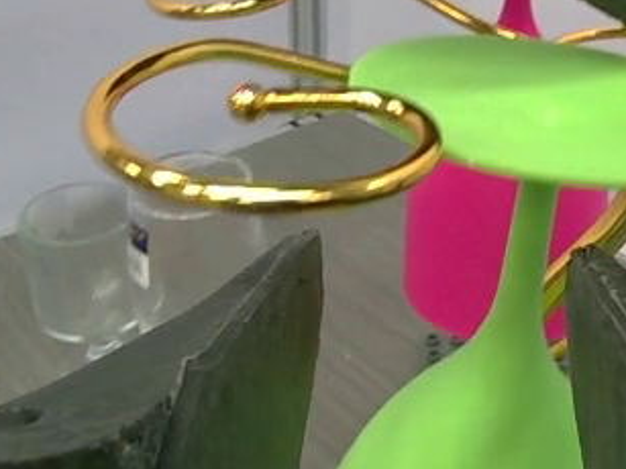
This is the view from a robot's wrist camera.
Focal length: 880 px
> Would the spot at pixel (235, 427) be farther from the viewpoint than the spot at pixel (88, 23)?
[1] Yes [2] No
[2] No
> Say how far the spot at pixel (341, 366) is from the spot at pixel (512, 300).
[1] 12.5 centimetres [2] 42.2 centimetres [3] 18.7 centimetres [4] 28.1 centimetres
[2] 42.2 centimetres
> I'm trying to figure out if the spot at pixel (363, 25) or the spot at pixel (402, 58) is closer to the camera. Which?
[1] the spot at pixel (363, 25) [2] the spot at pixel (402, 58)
[2] the spot at pixel (402, 58)
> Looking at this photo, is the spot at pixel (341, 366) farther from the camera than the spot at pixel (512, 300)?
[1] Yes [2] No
[1] Yes
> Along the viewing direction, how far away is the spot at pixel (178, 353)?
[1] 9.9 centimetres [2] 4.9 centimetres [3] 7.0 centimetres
[1] 9.9 centimetres
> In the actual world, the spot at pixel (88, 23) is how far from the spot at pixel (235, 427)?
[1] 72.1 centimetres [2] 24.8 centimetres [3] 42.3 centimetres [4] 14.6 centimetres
[1] 72.1 centimetres
